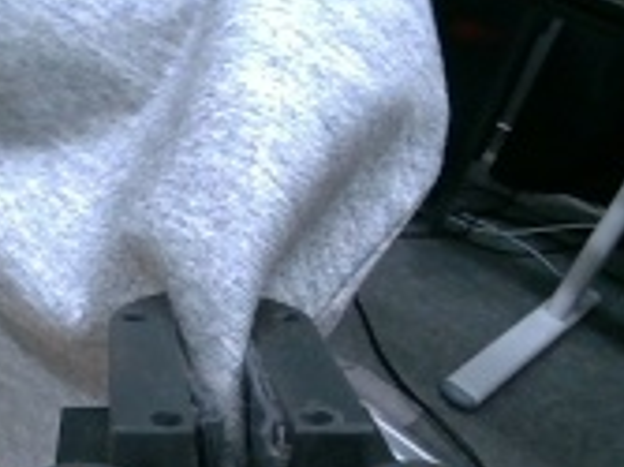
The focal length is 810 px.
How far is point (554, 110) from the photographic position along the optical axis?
1.96 m

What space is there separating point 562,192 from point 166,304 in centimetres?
202.0

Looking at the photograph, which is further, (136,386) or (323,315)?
(323,315)

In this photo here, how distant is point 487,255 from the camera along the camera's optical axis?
1.87 metres

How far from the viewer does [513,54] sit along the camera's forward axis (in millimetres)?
1785

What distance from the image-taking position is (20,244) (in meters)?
0.15

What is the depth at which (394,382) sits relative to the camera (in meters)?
1.48

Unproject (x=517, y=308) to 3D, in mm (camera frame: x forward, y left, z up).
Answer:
(1752, -400, -156)

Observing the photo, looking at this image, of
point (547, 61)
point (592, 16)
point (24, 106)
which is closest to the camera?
point (24, 106)

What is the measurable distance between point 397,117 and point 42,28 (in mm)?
73

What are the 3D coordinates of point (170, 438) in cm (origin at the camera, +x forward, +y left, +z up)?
(7.8, 1.4, -2.0)

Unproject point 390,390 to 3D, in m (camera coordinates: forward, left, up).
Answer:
(1.466, -0.131, -0.277)

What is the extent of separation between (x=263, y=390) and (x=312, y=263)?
0.146ft

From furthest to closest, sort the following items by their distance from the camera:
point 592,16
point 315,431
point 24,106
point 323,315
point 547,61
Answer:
1. point 547,61
2. point 592,16
3. point 24,106
4. point 323,315
5. point 315,431

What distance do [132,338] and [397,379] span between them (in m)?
1.43

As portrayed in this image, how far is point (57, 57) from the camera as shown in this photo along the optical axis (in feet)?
0.53

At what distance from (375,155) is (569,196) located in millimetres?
1987

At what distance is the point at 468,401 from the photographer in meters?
1.47

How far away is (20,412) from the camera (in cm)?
16.3

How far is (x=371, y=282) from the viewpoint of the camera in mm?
1701

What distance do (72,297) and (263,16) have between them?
0.182ft

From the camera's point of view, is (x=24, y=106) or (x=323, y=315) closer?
(x=323, y=315)
